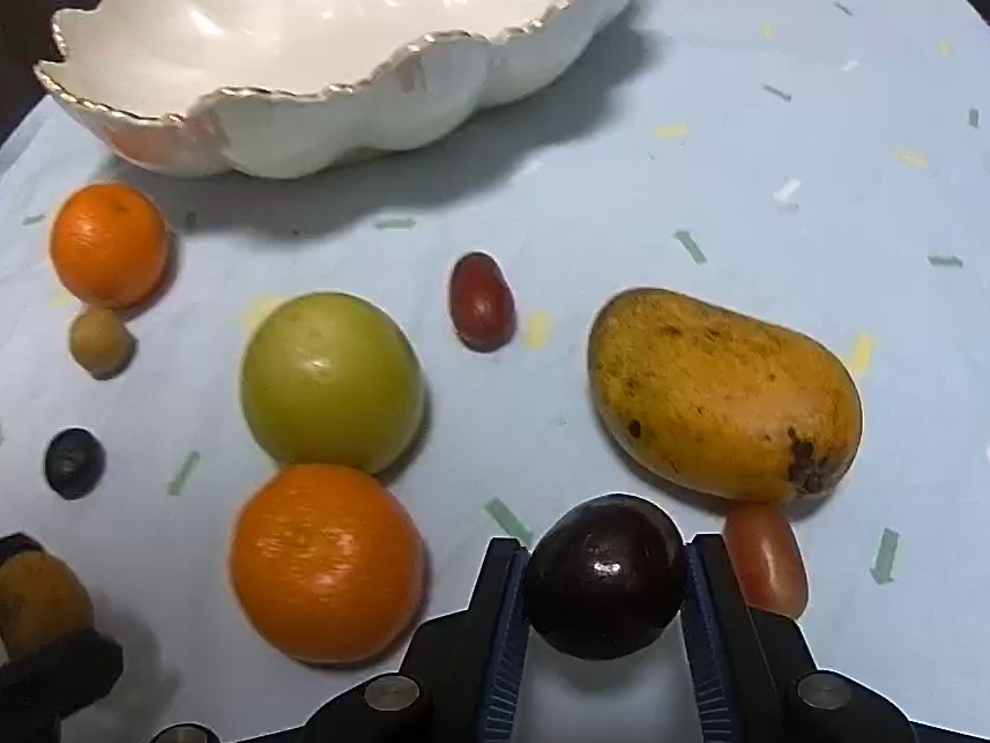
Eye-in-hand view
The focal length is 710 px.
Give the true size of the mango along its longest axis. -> 7 cm
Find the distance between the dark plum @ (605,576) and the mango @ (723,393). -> 6 cm
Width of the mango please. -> 4 cm
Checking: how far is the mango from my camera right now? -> 16 cm
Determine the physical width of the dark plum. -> 3 cm
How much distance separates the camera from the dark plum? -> 11 cm
